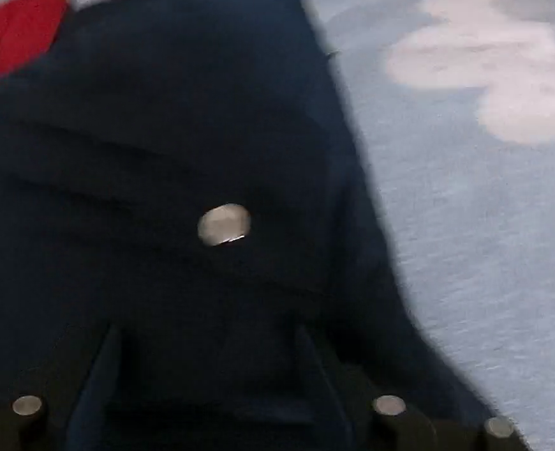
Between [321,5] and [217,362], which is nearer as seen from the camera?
[217,362]

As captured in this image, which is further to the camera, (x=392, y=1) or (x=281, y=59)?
(x=392, y=1)

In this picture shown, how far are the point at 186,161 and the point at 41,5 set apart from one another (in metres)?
0.19

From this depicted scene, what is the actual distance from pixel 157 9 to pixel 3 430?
20.4 centimetres

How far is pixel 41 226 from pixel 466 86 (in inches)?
7.63

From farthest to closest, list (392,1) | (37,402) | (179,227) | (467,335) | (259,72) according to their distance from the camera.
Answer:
(392,1) → (259,72) → (179,227) → (467,335) → (37,402)

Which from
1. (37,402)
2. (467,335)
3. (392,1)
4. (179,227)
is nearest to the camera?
(37,402)

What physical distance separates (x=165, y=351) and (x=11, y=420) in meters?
0.06

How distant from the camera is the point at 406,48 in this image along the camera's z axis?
17.0cm

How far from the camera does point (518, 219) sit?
0.413 feet

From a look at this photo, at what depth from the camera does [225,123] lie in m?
0.15

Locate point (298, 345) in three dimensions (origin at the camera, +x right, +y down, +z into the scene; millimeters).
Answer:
(7, 34, 109)

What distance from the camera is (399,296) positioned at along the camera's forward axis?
11.7cm

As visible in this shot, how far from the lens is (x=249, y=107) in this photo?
0.499 feet

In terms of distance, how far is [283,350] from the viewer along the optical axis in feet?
0.37

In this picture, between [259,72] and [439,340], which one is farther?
[259,72]

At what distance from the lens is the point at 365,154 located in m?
0.15

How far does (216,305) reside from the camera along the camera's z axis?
12.0cm

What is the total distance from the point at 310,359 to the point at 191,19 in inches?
6.56

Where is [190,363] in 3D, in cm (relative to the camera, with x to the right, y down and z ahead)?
(-2.5, 4.2, 11.2)

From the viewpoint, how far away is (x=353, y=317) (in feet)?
0.38

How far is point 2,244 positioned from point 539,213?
0.22 metres

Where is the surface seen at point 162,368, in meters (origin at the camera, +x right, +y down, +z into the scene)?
(-0.034, 0.044, 0.111)
